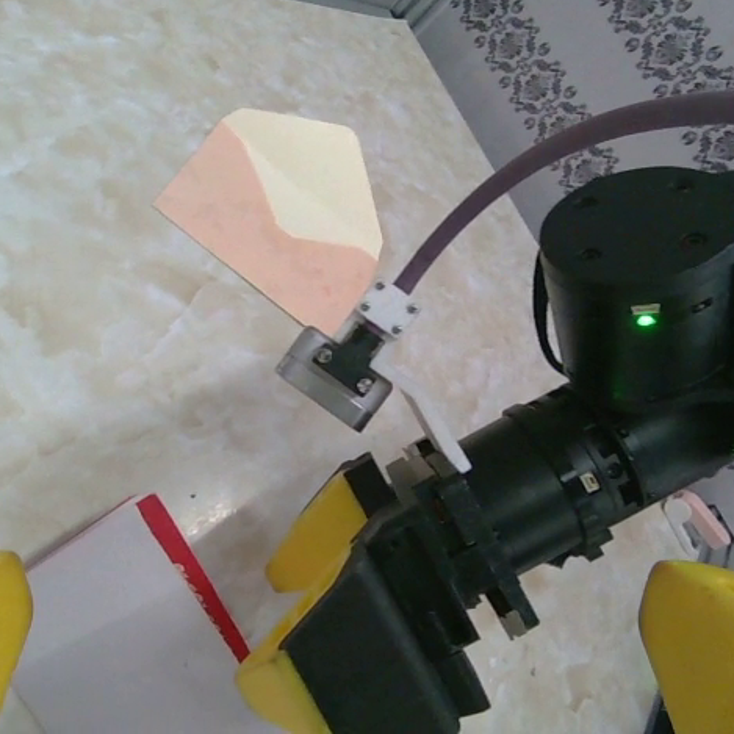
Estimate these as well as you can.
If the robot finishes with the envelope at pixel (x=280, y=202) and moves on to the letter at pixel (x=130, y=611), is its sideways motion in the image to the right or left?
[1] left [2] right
1
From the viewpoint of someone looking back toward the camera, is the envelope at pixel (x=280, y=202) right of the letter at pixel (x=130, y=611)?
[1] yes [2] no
2
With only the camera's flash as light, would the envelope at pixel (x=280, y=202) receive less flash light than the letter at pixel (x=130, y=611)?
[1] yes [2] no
1
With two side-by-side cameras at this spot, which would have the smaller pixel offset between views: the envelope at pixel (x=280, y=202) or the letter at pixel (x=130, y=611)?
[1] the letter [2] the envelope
2
